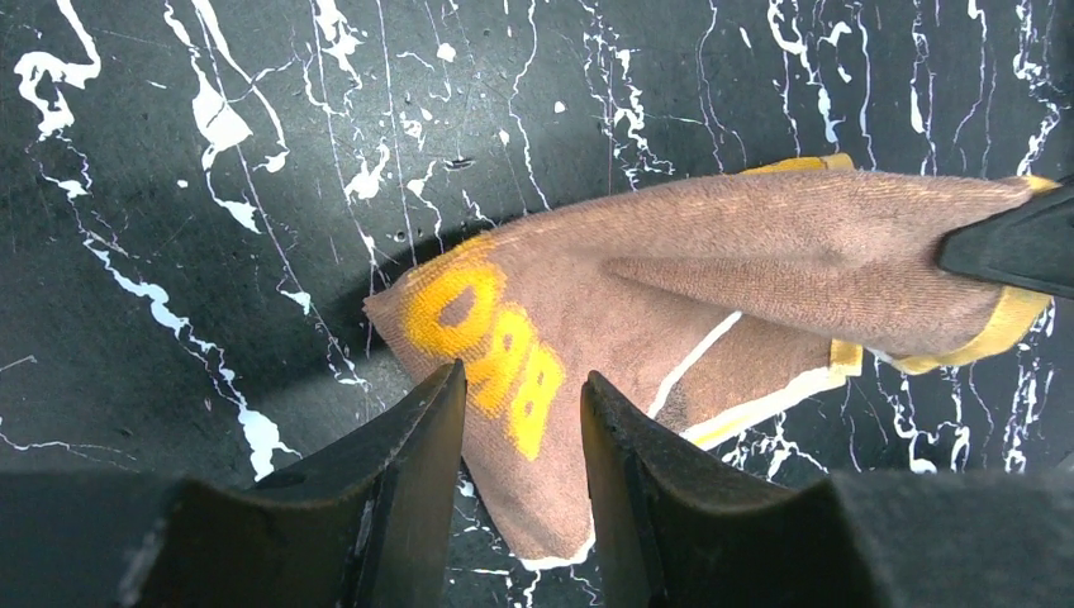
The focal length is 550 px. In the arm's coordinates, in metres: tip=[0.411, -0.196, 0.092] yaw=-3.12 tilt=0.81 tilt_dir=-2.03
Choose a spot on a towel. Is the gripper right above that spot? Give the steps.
Towel: at (713, 288)
Going straight down, the gripper lands at: (477, 350)
Offset right in the image ~ 0.089 m
Offset up in the image ~ 0.016 m
Image right, in the arm's axes = (cos(yaw), sin(yaw)) = (cos(-3.12), sin(-3.12)) = (-1.000, -0.022)
Image up, in the arm's axes = (-sin(yaw), cos(yaw)) = (0.022, -1.000)
Move = offset right * image right + offset up * image up = 0.089 * (-1.000, -0.022) + 0.016 * (0.022, -1.000) = (-0.089, -0.018) m
New position = tip + move = (0.411, -0.196) + (-0.089, -0.018) = (0.322, -0.214) m
Length of the move = sqrt((-0.089)**2 + (-0.018)**2) = 0.091 m
Lined up (within 0.02 m)? 0.091 >= 0.02, so no
